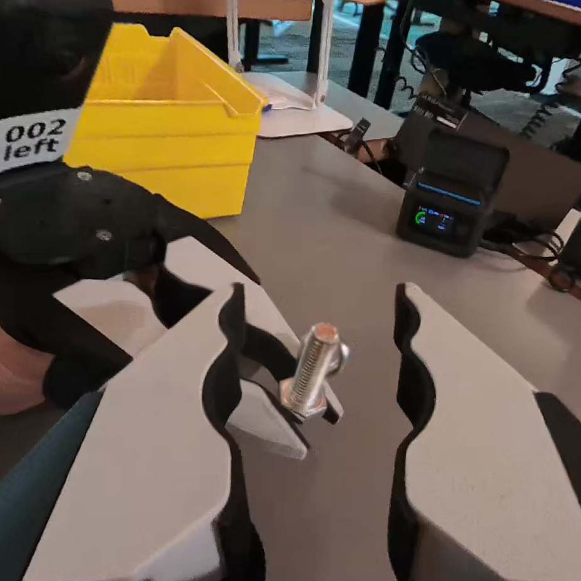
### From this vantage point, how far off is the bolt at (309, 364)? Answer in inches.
Approximately 6.3 inches

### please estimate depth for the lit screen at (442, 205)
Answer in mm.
Approximately 438 millimeters

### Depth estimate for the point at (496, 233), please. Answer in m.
Approximately 0.511 meters

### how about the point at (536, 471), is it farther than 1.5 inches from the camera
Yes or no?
Yes

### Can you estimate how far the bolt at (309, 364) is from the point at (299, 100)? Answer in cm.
Approximately 63.7 centimeters

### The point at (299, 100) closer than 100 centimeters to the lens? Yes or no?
Yes

